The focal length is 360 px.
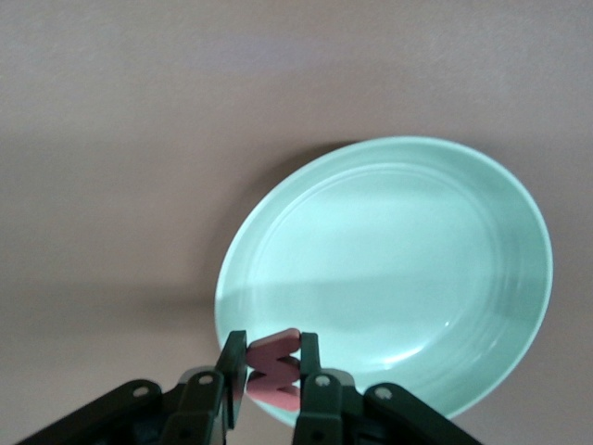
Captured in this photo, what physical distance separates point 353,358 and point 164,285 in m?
0.133

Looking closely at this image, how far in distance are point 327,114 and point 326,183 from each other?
0.037 meters

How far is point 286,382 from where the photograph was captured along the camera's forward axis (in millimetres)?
147

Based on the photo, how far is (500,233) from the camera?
21.4 centimetres

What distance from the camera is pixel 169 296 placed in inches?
8.71

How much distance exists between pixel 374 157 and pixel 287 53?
70mm

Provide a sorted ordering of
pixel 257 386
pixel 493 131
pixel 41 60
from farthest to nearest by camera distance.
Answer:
pixel 493 131, pixel 41 60, pixel 257 386

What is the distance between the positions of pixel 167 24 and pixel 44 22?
2.23 inches

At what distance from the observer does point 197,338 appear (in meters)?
0.233

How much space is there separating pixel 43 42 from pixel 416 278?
0.240 m

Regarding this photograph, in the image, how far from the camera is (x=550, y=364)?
26.9 cm

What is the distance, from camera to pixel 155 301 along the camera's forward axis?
0.726ft

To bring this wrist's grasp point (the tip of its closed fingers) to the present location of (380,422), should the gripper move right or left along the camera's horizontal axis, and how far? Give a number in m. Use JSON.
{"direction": "right", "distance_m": 0.034}

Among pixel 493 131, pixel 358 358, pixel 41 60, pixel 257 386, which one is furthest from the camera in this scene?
pixel 358 358

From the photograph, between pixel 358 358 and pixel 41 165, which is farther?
pixel 358 358

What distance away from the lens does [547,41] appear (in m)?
0.195

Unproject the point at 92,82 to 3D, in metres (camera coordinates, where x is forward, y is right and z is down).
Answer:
(0.180, -0.105, -0.071)

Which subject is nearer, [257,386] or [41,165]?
[257,386]

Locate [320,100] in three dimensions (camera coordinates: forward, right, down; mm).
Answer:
(193, 11, -67)

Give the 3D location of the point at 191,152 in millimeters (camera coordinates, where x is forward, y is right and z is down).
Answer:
(195, -59, -39)

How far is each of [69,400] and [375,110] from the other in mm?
270

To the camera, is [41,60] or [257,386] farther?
[41,60]

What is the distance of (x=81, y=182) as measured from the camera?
194 mm

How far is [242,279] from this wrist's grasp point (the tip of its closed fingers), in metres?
0.056

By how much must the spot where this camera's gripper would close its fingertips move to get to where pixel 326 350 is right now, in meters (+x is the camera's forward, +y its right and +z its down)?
(0.074, 0.029, 0.024)

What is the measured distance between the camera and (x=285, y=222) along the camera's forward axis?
0.673ft

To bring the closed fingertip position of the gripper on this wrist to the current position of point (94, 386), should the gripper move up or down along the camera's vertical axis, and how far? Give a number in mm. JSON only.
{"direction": "down", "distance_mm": 48}
